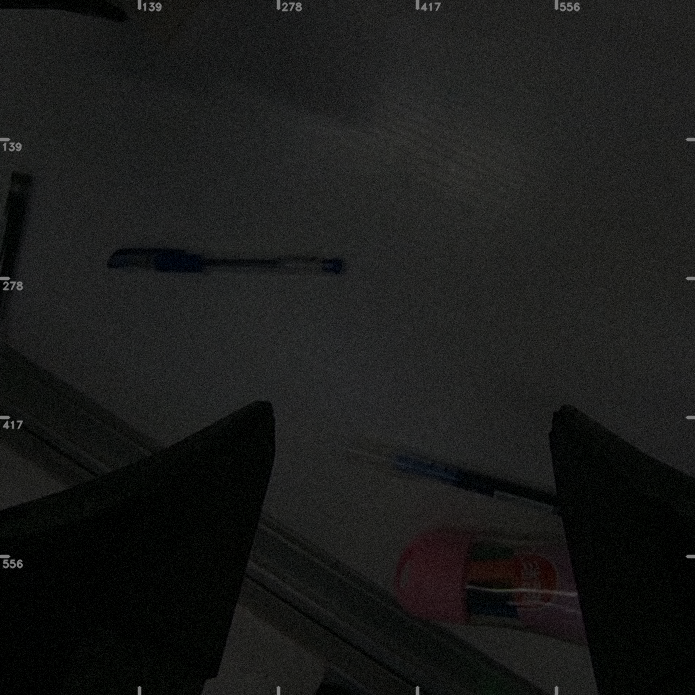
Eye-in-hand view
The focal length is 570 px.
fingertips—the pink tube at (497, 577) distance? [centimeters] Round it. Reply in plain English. Roughly 15 centimetres.
